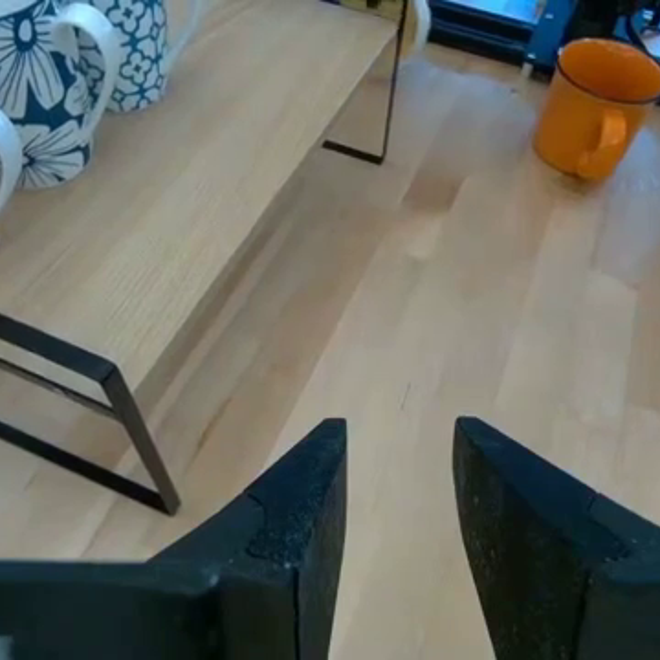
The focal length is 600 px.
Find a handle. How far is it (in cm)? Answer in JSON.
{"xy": [600, 158], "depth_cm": 58.7}
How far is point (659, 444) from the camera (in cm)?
45.0
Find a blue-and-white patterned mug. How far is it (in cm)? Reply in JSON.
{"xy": [0, 39], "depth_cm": 28.1}
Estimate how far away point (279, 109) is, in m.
0.420
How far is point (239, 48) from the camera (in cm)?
45.8
